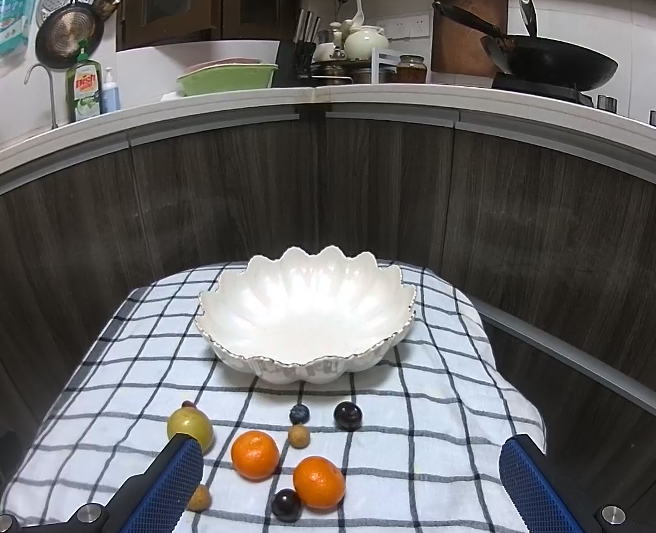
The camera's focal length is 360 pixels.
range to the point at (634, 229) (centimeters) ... 38
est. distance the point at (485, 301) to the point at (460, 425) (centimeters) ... 36
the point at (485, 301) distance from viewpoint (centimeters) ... 63
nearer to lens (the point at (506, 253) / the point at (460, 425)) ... point at (460, 425)
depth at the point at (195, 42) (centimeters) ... 105
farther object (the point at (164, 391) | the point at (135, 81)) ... point at (135, 81)
